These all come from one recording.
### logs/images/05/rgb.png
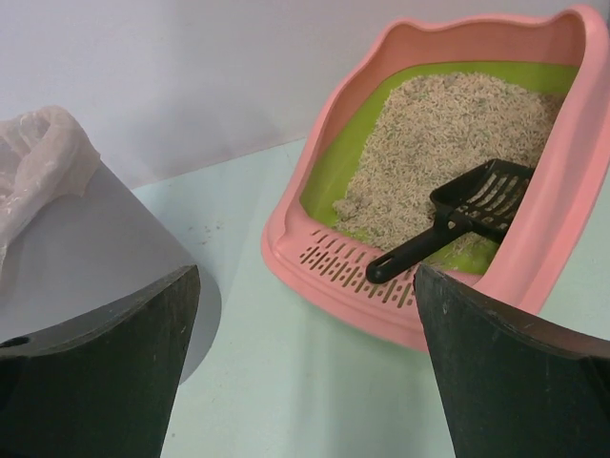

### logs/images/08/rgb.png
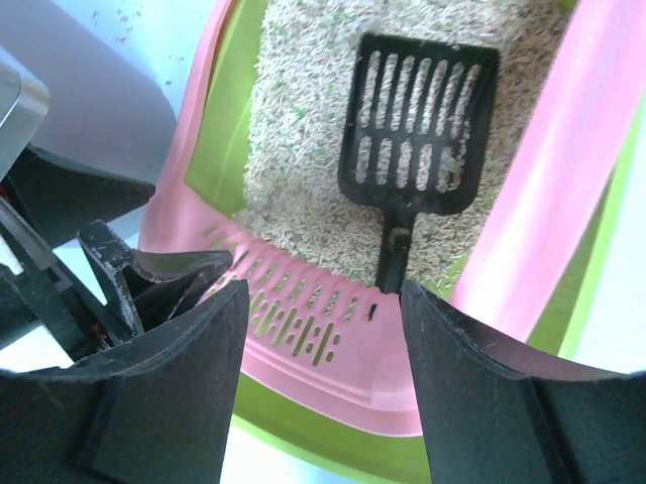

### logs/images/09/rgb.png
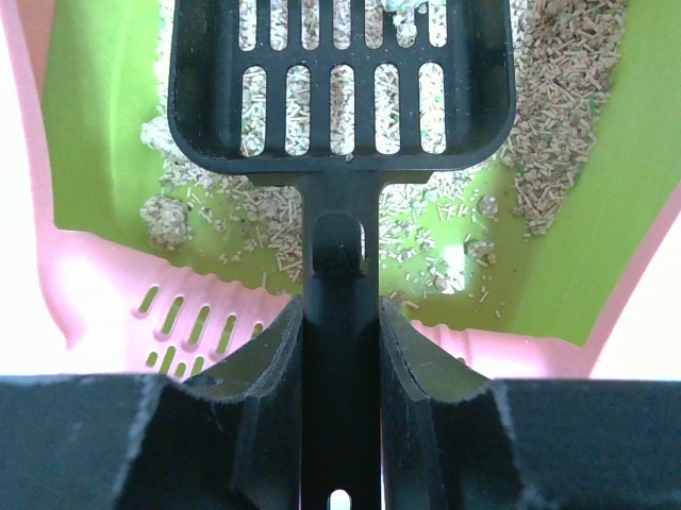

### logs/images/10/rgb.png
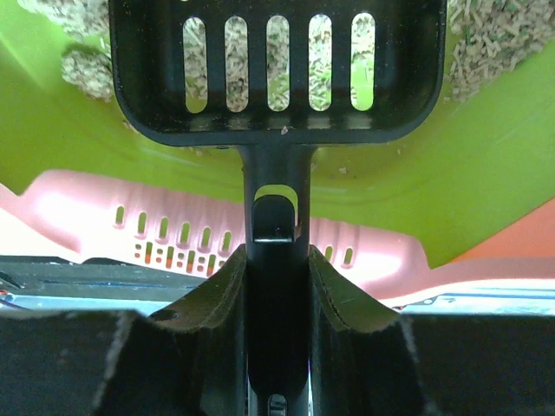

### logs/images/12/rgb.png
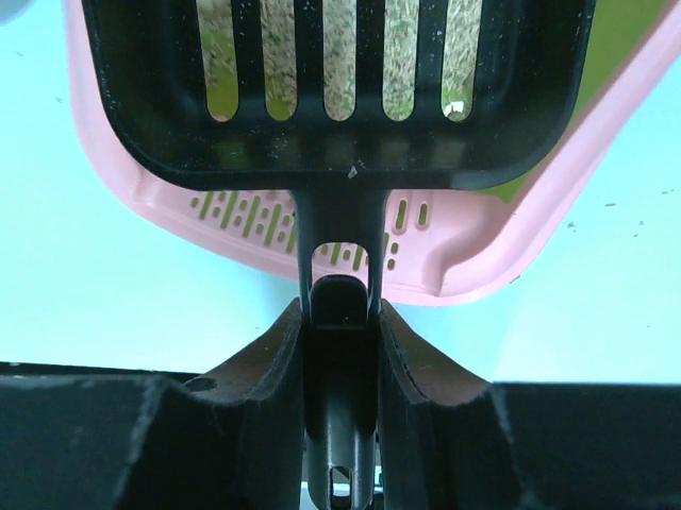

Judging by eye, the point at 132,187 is twenty-four centimetres from the camera.
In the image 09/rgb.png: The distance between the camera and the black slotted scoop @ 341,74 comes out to fifteen centimetres.
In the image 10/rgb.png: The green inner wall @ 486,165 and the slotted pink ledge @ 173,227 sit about eighteen centimetres from each other.
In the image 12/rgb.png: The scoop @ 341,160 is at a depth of eleven centimetres.
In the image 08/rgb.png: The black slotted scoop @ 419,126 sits thirty centimetres from the camera.
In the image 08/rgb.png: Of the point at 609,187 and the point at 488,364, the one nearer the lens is the point at 488,364.
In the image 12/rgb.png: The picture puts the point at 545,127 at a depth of ten centimetres.
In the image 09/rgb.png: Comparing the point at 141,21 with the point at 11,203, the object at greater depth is the point at 141,21.
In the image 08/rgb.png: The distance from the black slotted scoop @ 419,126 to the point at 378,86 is four centimetres.
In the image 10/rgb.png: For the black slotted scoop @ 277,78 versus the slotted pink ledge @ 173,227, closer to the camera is the black slotted scoop.
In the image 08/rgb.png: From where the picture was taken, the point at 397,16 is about twenty-nine centimetres away.
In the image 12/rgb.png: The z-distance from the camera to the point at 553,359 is thirty-eight centimetres.
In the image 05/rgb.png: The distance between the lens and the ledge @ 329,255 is thirty-six centimetres.
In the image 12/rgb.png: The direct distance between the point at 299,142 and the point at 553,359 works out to thirty-six centimetres.
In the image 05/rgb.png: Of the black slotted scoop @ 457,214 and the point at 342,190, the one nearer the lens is the black slotted scoop @ 457,214.
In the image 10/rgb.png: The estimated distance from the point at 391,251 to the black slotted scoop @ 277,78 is twelve centimetres.
